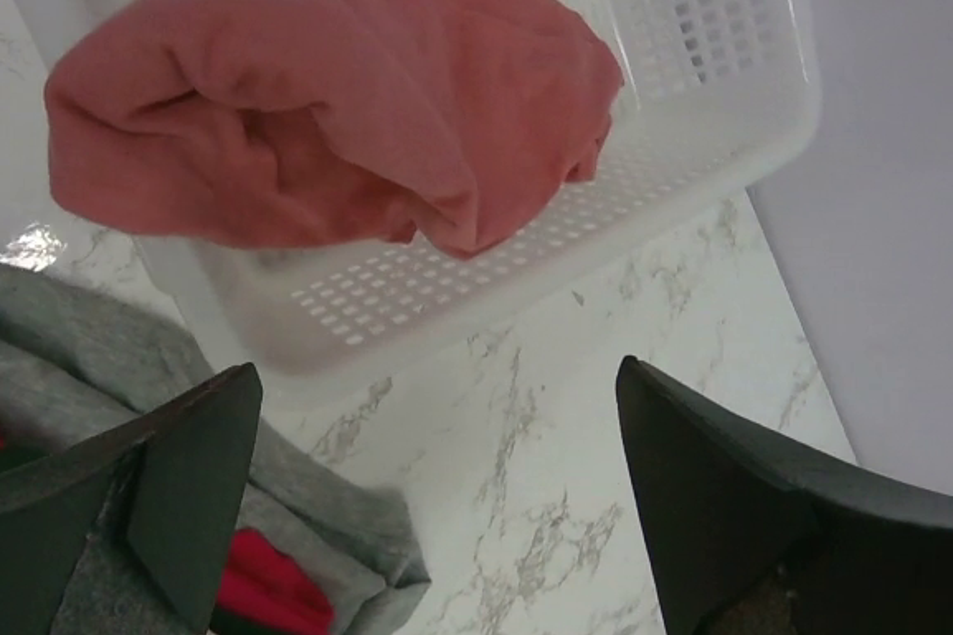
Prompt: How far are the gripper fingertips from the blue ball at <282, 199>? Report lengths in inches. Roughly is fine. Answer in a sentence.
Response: This photo doesn't show any blue ball.

Prompt: How far does the arm still need to advance before the fingertips are even with the basket at <730, 149>? Report lengths in inches. Roughly is fine. Tell me briefly.
Response: Still 8in.

